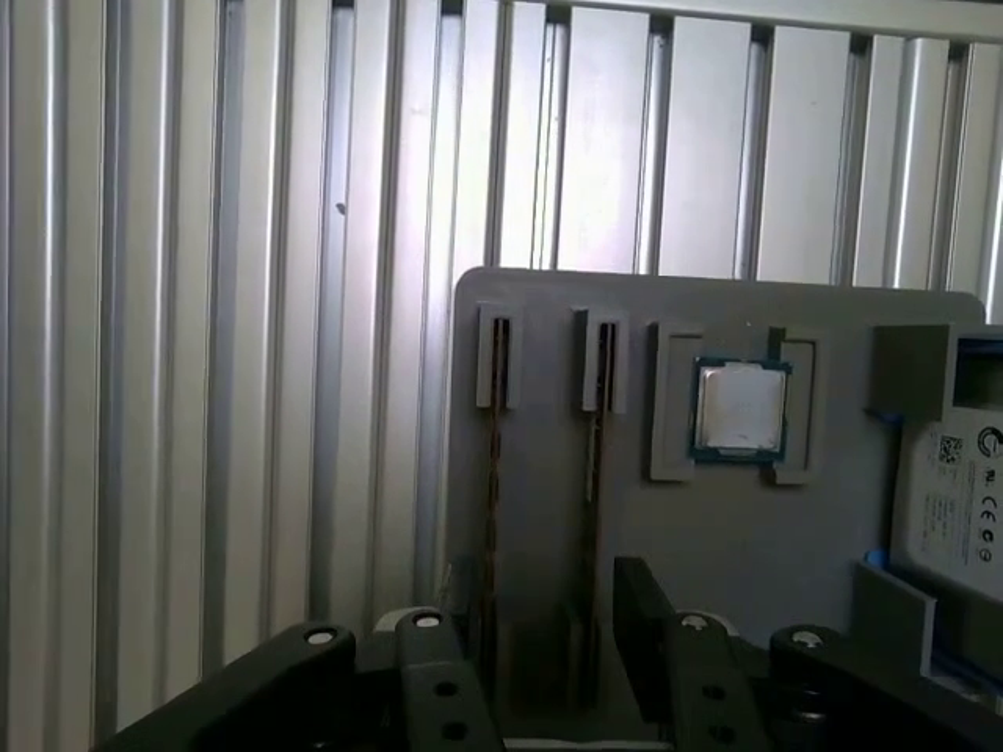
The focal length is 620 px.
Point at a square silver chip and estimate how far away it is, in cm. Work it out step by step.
Pixel: (740, 392)
Edge pixels: (738, 457), (741, 362)
Apparent span = √((741 - 738)² + (457 - 362)²) = 95 px
Real span ≈ 3.5 cm
Depth = focal length · real span / apparent span = 620 · 3.5 / 95 = 22.8 cm
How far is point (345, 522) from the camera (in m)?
0.236
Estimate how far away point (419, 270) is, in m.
0.231
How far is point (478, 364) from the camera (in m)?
0.209
